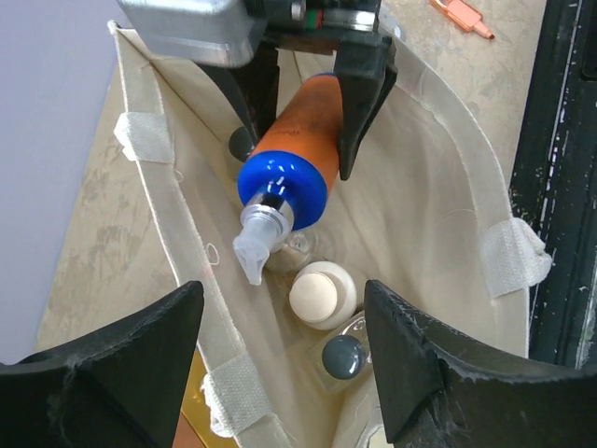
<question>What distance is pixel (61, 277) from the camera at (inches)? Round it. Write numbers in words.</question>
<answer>Twenty-six inches.</answer>
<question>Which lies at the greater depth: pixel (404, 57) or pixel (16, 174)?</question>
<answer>Pixel (16, 174).</answer>
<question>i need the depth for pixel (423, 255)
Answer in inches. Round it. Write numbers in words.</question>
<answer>Twelve inches.</answer>
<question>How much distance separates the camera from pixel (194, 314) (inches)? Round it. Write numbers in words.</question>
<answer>Five inches.</answer>
